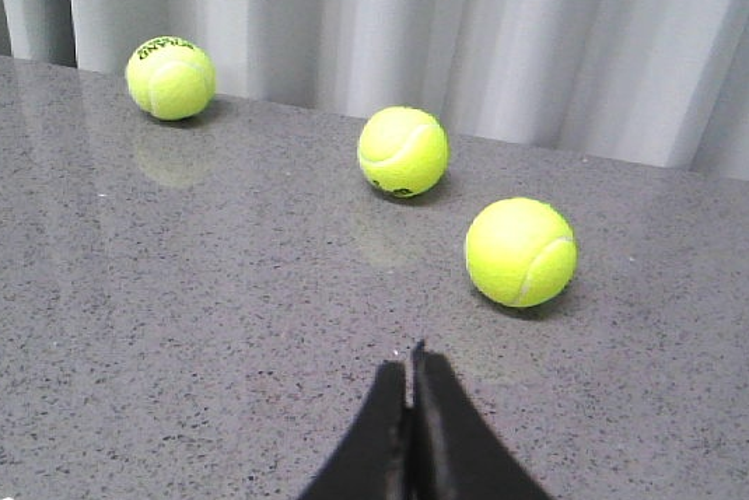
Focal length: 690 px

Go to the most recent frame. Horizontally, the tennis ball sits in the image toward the left.
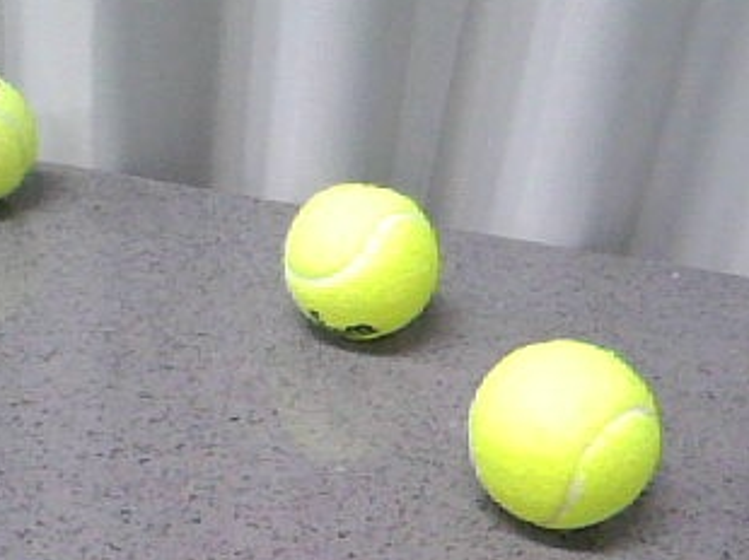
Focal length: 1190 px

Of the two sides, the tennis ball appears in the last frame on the right.
